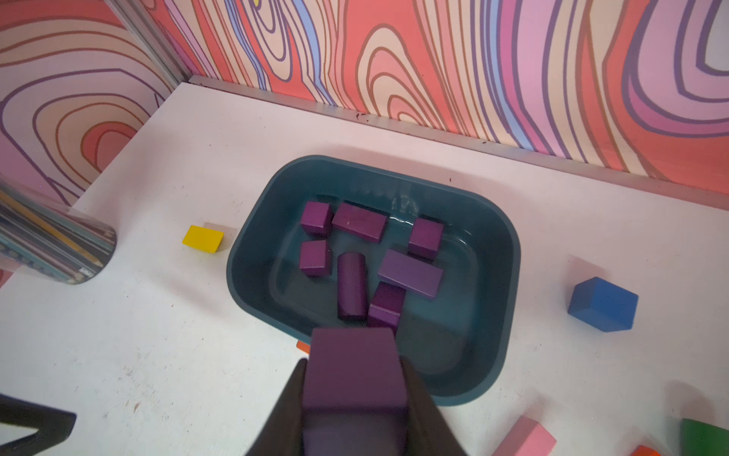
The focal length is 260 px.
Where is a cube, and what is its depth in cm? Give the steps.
Position in the image: (315, 217)
Opposite edges: (301, 215), (331, 221)
Apparent size = √((331 − 301)² + (221 − 215)²) = 31 px
True size ≈ 3.5 cm
Distance = focal length × true size / apparent size = 260 × 3.5 / 31 = 29.4 cm
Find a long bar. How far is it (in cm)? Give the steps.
Position in the image: (410, 272)
Opposite edges: (381, 263), (439, 284)
Apparent size = √((439 − 381)² + (284 − 263)²) = 62 px
True size ≈ 6.0 cm
Distance = focal length × true size / apparent size = 260 × 6.0 / 62 = 25.2 cm
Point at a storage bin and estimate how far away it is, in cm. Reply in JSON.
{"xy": [509, 276], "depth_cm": 20.2}
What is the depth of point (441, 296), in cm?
26.3
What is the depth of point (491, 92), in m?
0.31
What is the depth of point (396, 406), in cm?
7.3
